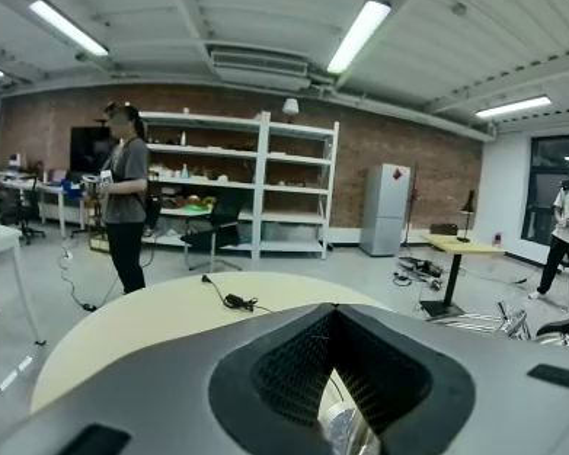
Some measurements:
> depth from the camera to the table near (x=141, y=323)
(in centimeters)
Approximately 55.4 centimeters.
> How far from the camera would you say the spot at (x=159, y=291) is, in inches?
Looks like 28.3 inches.
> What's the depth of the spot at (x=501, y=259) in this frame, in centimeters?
About 285.4 centimeters from the camera.
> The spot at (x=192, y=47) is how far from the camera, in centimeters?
It's roughly 228.4 centimeters from the lens.
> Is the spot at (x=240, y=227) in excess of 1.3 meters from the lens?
Yes.
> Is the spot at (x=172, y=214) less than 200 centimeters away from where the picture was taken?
No.
